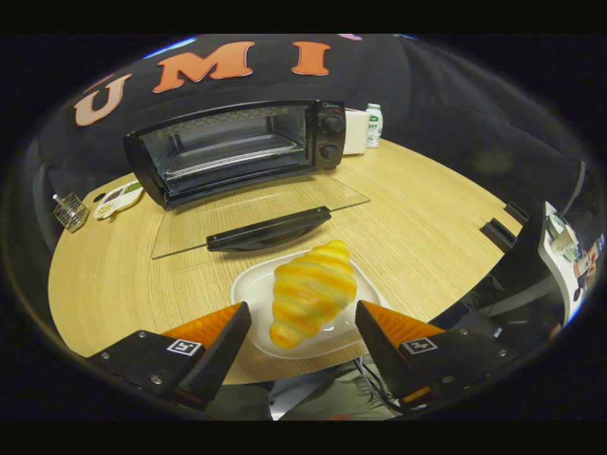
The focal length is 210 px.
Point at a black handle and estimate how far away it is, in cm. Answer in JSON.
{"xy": [270, 231], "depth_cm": 23.2}
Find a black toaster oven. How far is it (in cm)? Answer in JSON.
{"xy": [238, 148], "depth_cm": 38.1}
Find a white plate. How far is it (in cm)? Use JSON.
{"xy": [254, 293], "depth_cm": 21.3}
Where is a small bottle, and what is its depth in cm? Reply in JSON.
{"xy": [374, 124], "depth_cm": 48.9}
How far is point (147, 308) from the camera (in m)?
0.194
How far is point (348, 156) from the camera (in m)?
0.478
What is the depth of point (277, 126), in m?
0.409
